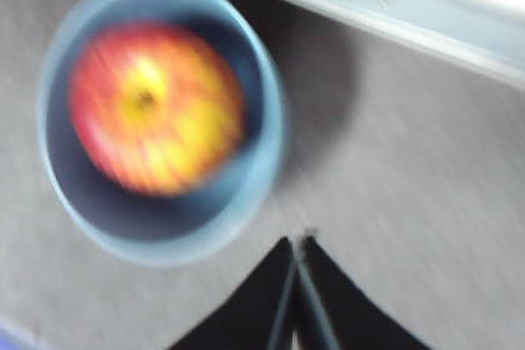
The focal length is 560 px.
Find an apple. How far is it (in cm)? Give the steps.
Pixel: (156, 98)
Opposite edges: (89, 42), (217, 170)
Size in pixels = sqrt((217 - 89)^2 + (170 - 42)^2) = 181 px
Real size ≈ 8.2 cm
Depth = focal length * real size / size in pixels = 560 * 8.2 / 181 = 25.4 cm
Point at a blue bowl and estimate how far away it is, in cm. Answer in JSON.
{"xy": [163, 231], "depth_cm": 25.2}
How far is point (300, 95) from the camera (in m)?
0.277
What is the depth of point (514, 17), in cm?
20.5
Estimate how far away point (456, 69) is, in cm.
25.2
